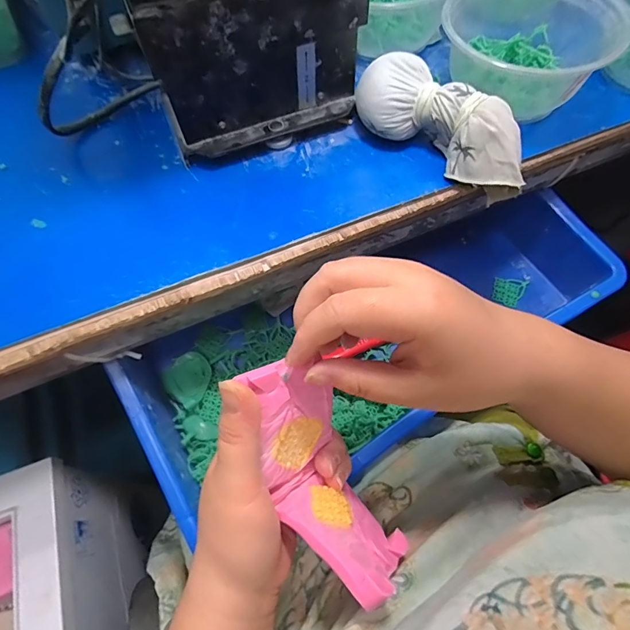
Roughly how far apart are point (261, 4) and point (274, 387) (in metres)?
0.240

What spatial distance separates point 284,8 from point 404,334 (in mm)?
235

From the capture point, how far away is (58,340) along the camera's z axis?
0.895 ft

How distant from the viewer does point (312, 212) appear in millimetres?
312

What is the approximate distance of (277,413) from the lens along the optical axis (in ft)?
0.694

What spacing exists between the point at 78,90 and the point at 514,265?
0.477m

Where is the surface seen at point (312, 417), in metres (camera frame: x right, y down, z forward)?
(-0.001, 0.058, 0.230)

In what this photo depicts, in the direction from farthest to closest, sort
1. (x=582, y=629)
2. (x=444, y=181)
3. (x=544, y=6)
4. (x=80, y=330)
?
(x=544, y=6) > (x=444, y=181) > (x=80, y=330) > (x=582, y=629)

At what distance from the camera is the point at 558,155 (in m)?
0.339

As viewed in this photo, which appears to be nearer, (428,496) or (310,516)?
(310,516)

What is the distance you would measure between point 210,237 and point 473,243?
300mm

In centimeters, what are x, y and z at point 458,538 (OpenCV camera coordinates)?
(8.5, 13.3, 24.2)

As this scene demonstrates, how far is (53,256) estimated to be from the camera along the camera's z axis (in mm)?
304

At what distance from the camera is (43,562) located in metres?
0.346

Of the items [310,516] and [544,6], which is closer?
[310,516]

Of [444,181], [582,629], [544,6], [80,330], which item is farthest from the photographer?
[544,6]

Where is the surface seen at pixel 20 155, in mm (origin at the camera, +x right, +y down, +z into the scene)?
(-254, -138, 350)

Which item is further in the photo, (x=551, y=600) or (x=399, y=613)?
(x=399, y=613)

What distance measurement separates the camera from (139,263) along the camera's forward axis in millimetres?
298

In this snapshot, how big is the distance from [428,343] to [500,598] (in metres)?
0.109

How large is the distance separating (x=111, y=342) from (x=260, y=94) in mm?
221

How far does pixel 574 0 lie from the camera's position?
33.4cm

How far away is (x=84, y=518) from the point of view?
1.338 ft
